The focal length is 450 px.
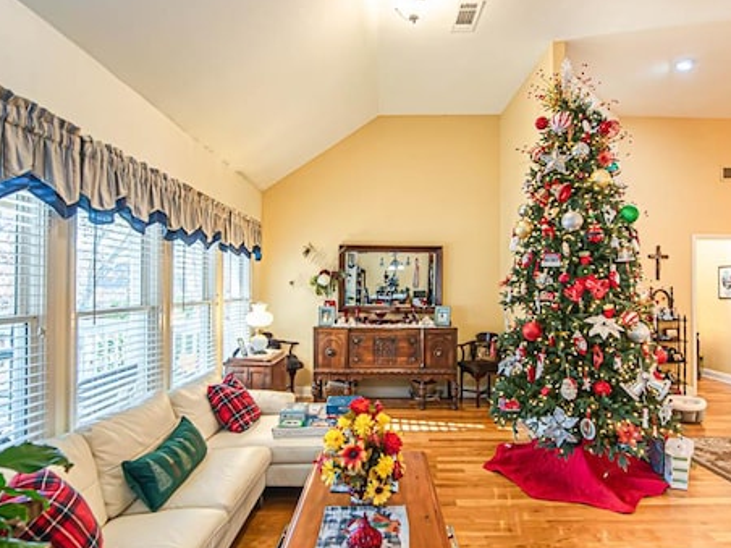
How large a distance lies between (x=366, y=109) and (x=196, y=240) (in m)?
2.86

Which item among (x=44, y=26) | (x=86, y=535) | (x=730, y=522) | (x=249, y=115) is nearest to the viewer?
(x=86, y=535)

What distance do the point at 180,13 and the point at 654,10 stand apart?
3583mm

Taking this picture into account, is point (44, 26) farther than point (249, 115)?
No

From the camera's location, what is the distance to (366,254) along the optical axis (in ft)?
19.4

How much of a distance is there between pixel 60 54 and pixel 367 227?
4049mm

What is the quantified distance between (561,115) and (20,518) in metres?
3.59

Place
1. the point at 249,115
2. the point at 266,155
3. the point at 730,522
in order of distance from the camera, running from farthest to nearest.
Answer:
the point at 266,155
the point at 249,115
the point at 730,522

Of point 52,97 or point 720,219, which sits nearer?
point 52,97

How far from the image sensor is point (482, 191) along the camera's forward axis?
235 inches

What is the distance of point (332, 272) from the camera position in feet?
19.4

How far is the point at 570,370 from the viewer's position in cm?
311

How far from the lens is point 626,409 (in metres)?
3.01

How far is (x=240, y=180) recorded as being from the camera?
5185 millimetres

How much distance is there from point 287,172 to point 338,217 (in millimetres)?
890

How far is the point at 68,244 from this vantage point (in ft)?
7.94

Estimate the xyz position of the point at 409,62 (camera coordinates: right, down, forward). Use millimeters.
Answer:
(449, -2104, 4572)

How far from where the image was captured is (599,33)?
4006 mm

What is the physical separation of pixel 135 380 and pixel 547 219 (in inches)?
125

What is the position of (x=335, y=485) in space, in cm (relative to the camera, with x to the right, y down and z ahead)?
(-15, 105, 221)

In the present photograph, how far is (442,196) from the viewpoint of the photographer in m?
6.00

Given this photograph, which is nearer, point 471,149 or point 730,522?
point 730,522

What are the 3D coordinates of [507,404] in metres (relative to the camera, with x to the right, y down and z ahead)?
(1.07, 0.99, 3.34)
